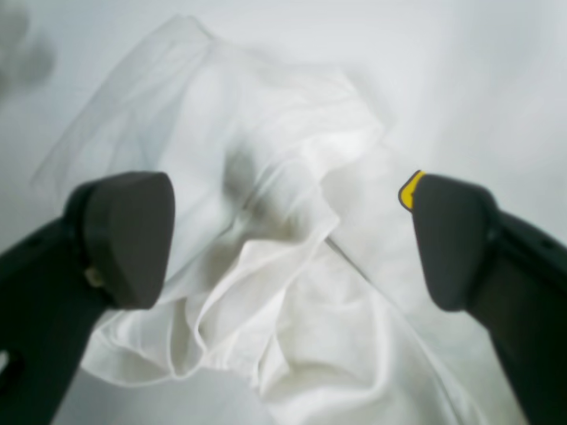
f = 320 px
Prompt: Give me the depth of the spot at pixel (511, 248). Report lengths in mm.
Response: 61

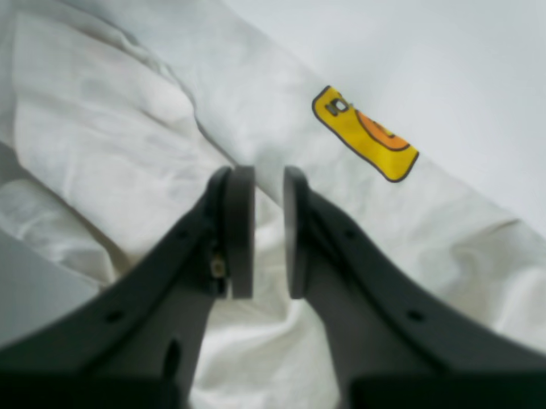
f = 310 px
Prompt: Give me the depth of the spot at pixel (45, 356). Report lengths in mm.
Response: 47

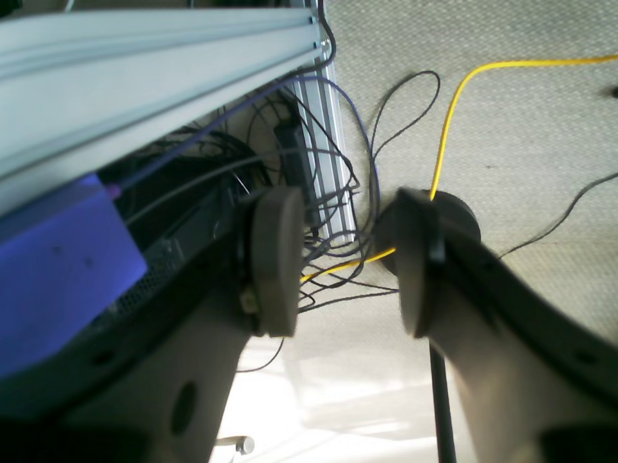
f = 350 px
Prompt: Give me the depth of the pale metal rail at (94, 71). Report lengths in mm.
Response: 161

